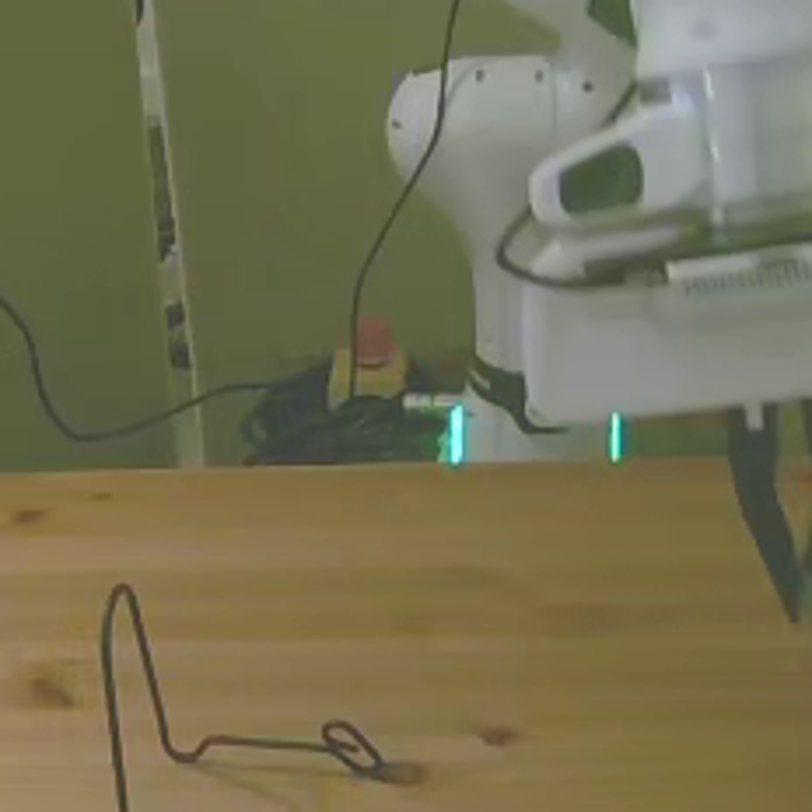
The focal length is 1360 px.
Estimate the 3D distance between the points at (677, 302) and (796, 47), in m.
0.101
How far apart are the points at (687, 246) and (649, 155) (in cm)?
4.1
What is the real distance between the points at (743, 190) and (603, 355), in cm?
8.5
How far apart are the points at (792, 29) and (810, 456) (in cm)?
16.1
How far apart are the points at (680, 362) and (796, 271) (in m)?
0.053
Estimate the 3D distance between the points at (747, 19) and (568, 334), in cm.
12.9
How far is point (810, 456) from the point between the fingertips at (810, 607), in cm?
7.0
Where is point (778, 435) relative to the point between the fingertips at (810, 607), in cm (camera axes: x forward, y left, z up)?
-3.5, 2.5, 6.8
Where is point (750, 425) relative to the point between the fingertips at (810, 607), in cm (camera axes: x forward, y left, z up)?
-3.4, 3.5, 7.2
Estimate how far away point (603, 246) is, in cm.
50.6
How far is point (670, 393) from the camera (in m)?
0.529
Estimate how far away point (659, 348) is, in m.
0.524
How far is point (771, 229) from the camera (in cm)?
48.5
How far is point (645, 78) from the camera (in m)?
0.482
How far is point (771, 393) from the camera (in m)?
0.519
